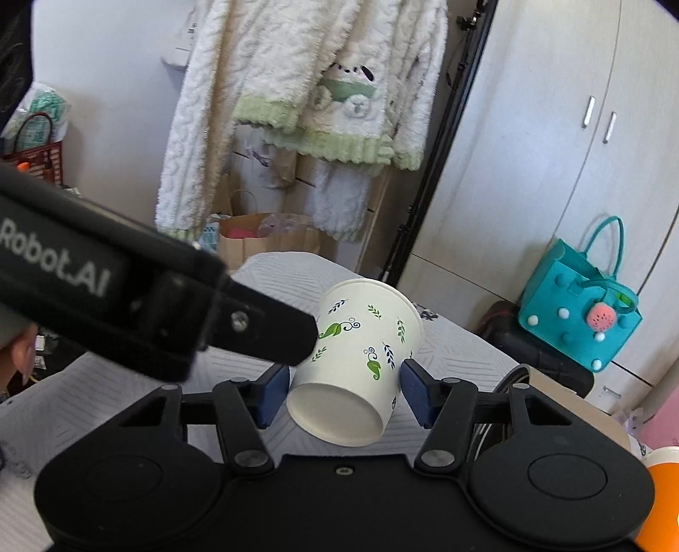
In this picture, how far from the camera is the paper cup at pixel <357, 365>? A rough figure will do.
5 inches
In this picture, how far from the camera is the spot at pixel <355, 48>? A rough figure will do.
17 inches
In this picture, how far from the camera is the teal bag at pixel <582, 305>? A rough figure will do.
21 inches
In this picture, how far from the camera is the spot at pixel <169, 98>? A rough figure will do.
34 inches
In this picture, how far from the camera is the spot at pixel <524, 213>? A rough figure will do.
27 inches
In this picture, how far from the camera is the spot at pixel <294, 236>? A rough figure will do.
35 inches
